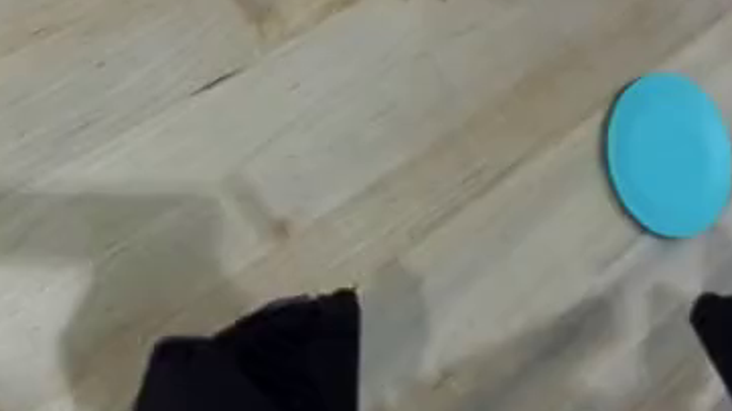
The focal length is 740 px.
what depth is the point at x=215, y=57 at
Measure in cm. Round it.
The point at x=215, y=57 is at a depth of 40 cm.
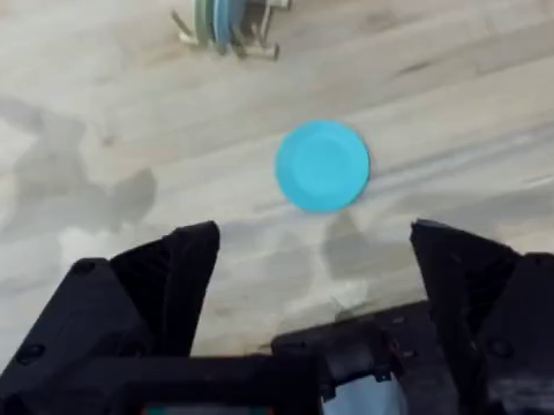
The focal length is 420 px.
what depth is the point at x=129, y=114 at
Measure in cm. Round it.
The point at x=129, y=114 is at a depth of 57 cm.
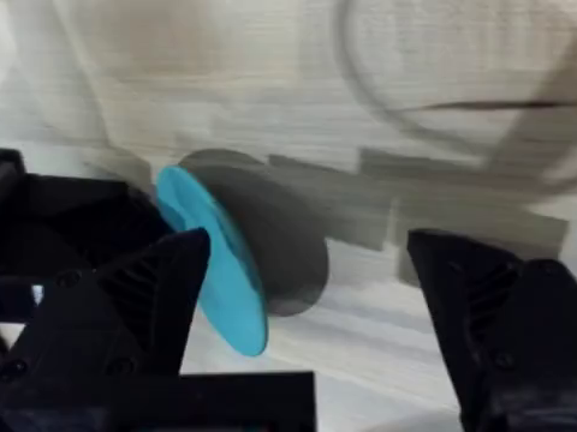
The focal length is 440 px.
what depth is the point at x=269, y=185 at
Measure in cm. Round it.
The point at x=269, y=185 is at a depth of 23 cm.
